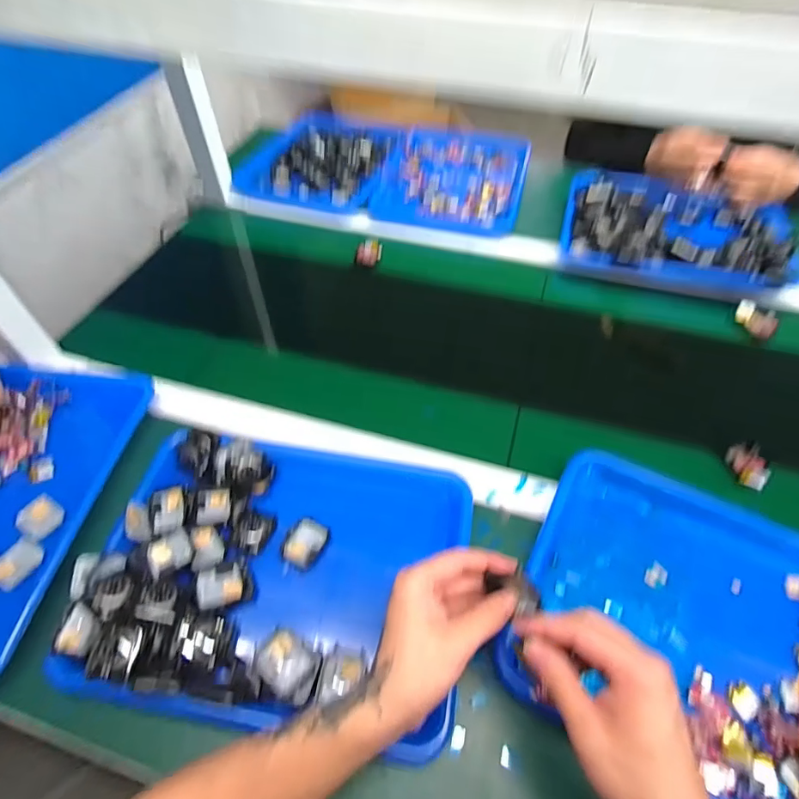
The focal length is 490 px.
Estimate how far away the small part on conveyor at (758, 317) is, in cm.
68.6
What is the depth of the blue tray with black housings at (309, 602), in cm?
46.0
